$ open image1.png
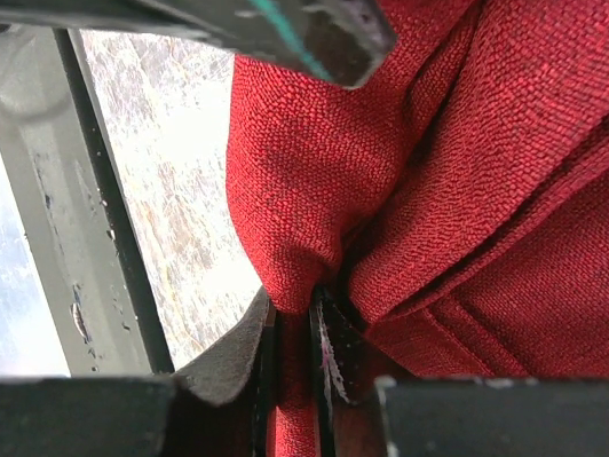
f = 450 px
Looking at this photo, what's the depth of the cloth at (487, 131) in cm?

Maybe 9.9 cm.

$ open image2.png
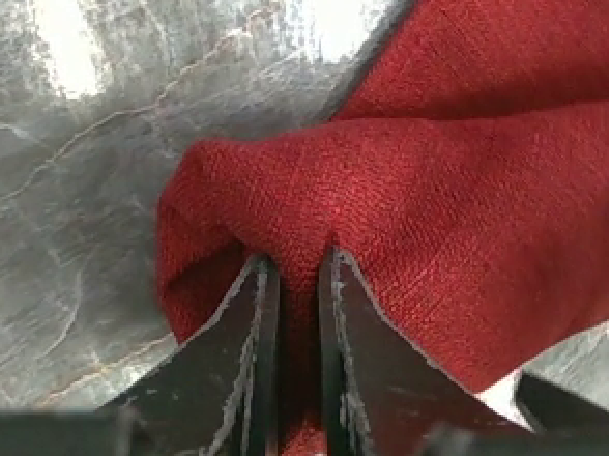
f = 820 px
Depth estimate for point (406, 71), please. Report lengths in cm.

Roughly 18.7 cm.

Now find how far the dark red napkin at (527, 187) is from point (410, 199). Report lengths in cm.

I'd say 3.2 cm.

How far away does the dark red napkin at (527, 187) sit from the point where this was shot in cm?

Its depth is about 17.9 cm.

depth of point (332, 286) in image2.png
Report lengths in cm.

12.2 cm.

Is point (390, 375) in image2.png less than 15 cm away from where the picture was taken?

yes

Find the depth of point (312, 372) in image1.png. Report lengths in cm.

11.9 cm from the camera.

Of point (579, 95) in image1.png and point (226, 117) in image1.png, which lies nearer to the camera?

Point (579, 95) in image1.png is nearer the lens.

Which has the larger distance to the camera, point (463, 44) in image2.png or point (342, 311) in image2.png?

The more distant is point (463, 44) in image2.png.

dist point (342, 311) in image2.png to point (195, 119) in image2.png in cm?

Looks like 6.9 cm.

